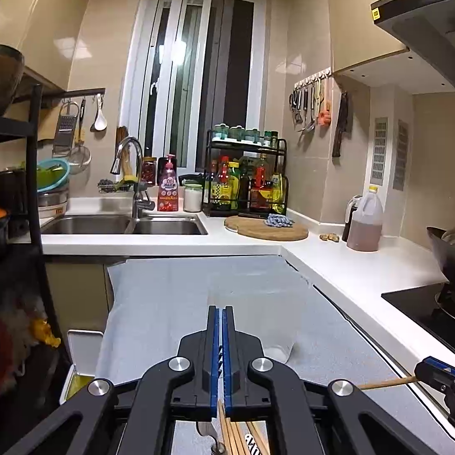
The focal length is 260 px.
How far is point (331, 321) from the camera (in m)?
0.515
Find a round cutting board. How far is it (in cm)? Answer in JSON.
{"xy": [254, 228], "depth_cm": 99.1}
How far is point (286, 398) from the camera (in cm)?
6.3
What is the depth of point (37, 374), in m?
0.603
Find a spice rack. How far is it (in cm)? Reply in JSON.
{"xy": [217, 147], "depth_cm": 121.5}
